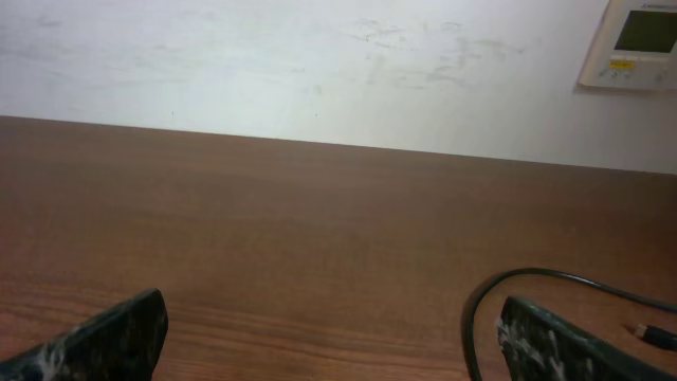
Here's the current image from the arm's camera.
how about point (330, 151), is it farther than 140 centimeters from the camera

No.

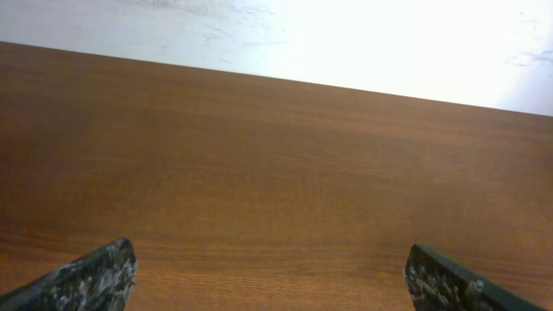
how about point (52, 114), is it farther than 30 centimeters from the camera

Yes.

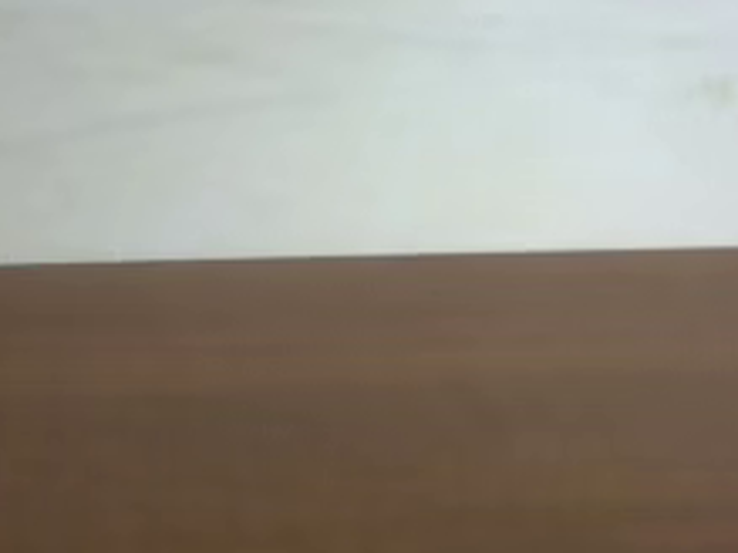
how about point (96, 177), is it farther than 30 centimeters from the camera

Yes.

